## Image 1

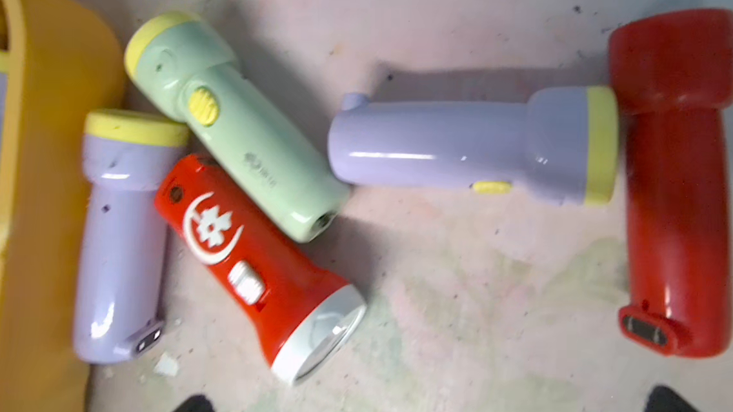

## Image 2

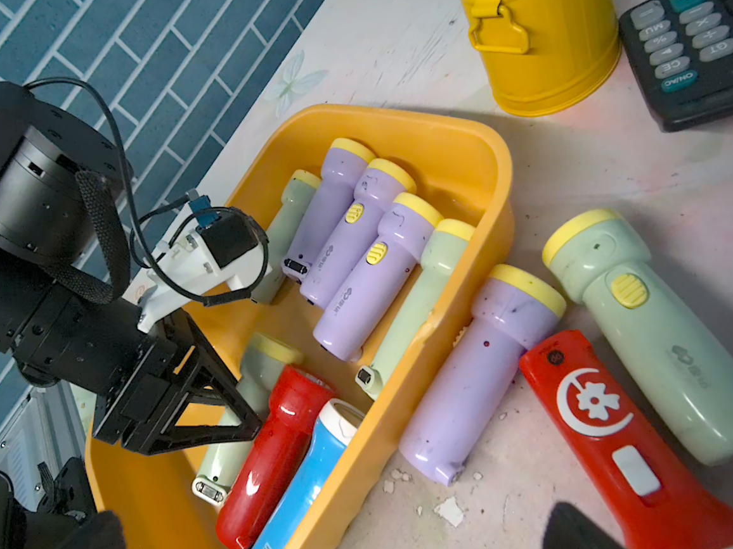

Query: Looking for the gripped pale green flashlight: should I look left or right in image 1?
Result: Left
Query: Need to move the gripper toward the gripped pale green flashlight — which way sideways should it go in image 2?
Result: Right
